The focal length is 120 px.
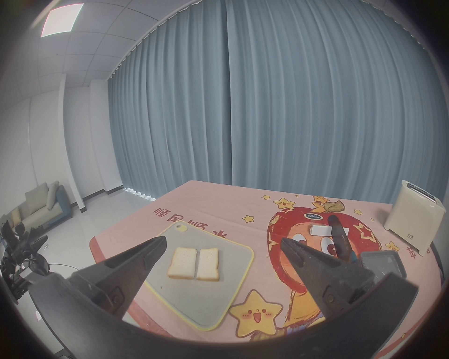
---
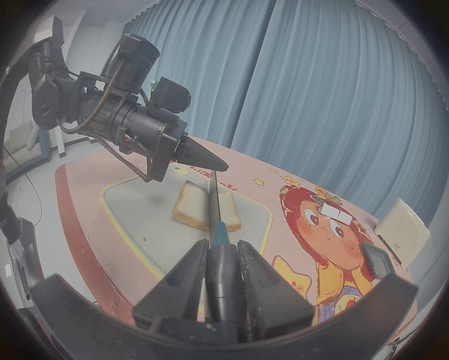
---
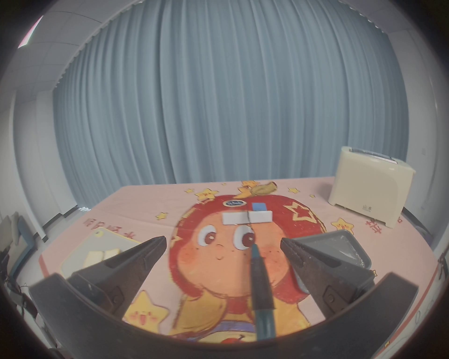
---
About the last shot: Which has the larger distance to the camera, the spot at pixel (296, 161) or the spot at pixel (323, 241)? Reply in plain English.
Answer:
The spot at pixel (296, 161), it's more distant.
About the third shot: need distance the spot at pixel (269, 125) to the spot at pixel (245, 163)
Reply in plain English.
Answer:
approx 355 millimeters
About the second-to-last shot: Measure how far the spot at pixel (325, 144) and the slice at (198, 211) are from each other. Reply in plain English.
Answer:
roughly 1074 millimeters
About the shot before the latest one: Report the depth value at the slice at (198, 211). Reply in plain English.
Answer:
Looks like 161 millimeters.
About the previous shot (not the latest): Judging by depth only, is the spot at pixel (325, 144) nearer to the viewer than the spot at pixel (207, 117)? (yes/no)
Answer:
Yes
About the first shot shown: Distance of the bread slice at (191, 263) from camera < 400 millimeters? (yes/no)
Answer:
Yes
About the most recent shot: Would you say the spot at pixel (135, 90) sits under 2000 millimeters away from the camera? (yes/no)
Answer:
Yes
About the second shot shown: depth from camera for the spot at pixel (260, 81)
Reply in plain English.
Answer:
I'd say 775 millimeters.
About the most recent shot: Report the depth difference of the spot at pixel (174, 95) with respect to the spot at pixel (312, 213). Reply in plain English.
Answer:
Around 543 millimeters, I think.
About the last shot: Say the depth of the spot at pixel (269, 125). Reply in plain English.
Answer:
That's 837 millimeters.
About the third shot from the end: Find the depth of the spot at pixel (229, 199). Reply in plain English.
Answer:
The depth is 497 millimeters.
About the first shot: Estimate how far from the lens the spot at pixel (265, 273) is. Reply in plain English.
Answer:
Roughly 200 millimeters.
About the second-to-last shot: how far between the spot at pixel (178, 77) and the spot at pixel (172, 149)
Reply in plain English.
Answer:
I get 1516 millimeters.
